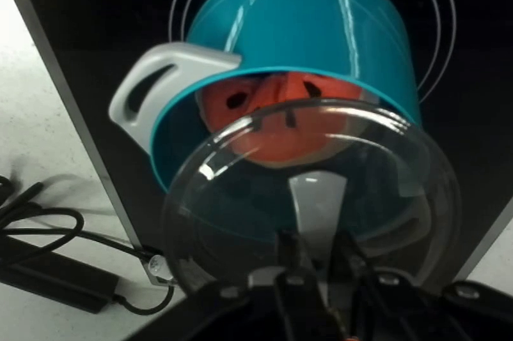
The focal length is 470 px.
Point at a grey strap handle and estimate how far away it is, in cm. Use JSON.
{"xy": [196, 62], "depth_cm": 15.7}
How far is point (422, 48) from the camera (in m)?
0.229
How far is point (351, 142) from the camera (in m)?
0.158
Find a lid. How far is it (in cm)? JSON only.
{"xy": [322, 168], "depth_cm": 16.3}
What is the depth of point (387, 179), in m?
0.166
